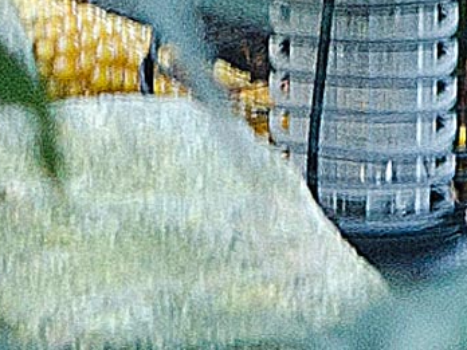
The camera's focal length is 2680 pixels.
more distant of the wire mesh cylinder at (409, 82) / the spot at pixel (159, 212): the wire mesh cylinder at (409, 82)
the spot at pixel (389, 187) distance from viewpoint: 33 inches
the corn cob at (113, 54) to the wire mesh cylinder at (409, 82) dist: 6 inches
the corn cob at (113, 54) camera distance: 36 inches
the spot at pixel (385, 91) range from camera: 32 inches
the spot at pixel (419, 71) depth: 32 inches
